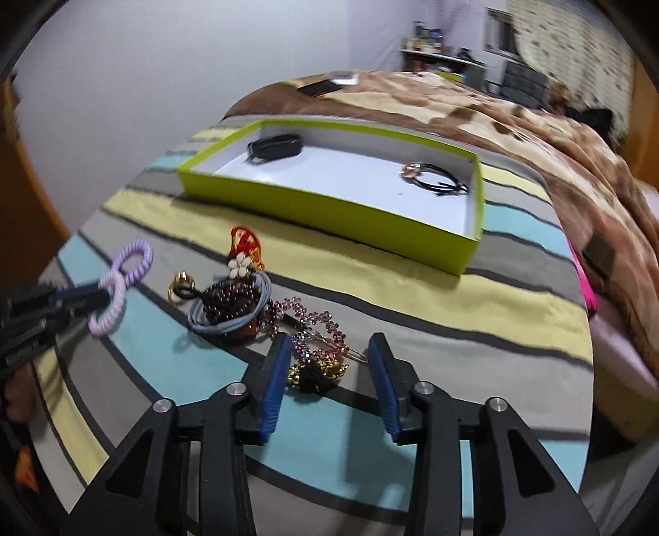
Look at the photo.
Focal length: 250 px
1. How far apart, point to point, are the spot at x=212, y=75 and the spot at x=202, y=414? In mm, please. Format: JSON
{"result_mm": 1637}
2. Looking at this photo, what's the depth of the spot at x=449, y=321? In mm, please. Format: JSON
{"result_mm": 132}
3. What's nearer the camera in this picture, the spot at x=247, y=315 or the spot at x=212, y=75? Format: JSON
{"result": "spot at x=247, y=315"}
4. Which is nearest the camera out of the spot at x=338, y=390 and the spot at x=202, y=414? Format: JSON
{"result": "spot at x=202, y=414"}
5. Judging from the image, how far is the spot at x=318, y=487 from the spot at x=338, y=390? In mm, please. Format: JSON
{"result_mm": 50}
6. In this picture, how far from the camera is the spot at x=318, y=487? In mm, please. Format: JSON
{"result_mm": 84}
